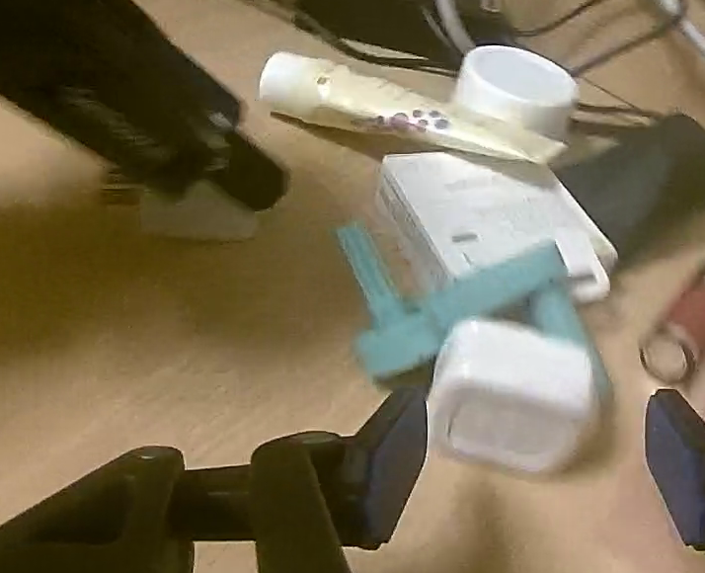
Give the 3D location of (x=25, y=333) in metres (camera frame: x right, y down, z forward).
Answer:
(-0.115, 0.018, 0.237)

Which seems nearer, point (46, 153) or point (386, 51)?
point (46, 153)

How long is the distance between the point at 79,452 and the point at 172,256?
0.286ft

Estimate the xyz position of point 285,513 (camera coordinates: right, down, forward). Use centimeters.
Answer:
(-0.8, 2.6, 8.2)

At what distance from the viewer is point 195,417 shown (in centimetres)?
22.6

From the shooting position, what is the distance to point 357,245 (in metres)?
0.247

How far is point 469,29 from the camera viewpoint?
15.02 inches

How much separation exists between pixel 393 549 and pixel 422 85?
0.838ft

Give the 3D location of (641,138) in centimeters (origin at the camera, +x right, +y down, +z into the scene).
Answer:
(12.6, -6.5, 30.1)

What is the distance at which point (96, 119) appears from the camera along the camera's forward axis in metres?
0.162

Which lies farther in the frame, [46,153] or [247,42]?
[247,42]

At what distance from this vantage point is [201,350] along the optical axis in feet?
0.802

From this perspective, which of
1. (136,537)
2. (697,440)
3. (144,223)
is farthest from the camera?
(144,223)

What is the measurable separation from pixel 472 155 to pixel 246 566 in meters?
0.186

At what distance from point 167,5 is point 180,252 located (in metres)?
0.205

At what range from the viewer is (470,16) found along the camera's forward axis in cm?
38.0

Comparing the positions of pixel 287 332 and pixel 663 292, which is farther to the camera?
pixel 663 292

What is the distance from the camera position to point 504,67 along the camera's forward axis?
325 mm

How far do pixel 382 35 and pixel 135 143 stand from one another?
25.8 cm

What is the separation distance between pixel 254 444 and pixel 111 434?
46 mm

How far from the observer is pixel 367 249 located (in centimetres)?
24.6

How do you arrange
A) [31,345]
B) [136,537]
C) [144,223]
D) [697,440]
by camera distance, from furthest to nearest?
[144,223]
[31,345]
[697,440]
[136,537]

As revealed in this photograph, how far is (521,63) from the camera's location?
1.082 ft
